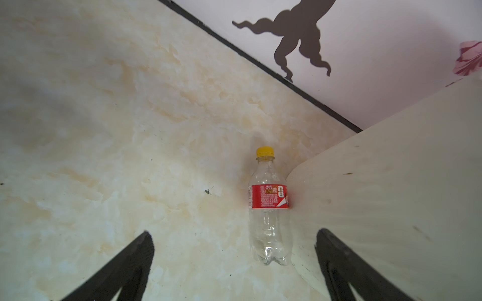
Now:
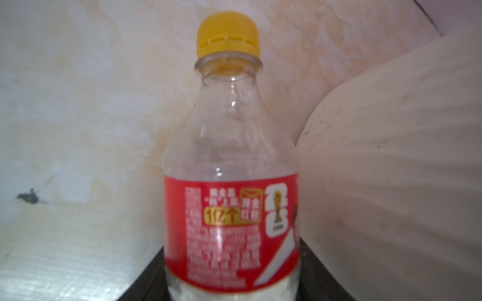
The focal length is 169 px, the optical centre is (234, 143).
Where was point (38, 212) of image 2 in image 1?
[209, 196]
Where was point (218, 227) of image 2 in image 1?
[268, 193]
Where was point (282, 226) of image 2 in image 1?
[282, 195]
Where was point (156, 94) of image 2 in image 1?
[241, 164]
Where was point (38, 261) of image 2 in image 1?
[207, 212]
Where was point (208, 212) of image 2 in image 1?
[266, 190]
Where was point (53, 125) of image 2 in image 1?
[214, 171]
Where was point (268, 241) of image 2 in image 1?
[279, 197]
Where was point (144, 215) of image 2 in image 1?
[235, 204]
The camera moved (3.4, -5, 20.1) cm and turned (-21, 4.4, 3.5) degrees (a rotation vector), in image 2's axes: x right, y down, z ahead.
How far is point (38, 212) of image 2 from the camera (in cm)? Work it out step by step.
Match in image 1: (209, 196)
Lens distortion: small
Corrected for the turn = (209, 196) rotated by (21, -4.4, -3.5) degrees = (198, 134)
Shift in x = 198 - 38 = 160 px
Pixels from centre = 198 - 234 = -36 px
Depth = (focal length * move right - pixels from centre * move ahead) / shift = (169 * 3.4 - (-36) * 20.1) / 160 = (574.6 - (-723.6)) / 160 = 1298.2 / 160 = 8.1 cm
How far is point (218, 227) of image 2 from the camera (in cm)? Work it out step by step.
Match in image 1: (268, 193)
Lens distortion: small
Corrected for the turn = (268, 193) rotated by (21, -4.4, -3.5) degrees = (255, 128)
Shift in y = 128 - 227 = -99 px
Pixels from centre = 128 - 143 = -15 px
Depth = (focal length * move down - pixels from centre * move ahead) / shift = (169 * (-5) - (-15) * 20.1) / (-99) = (-845 - (-301.5)) / (-99) = -543.5 / (-99) = 5.5 cm
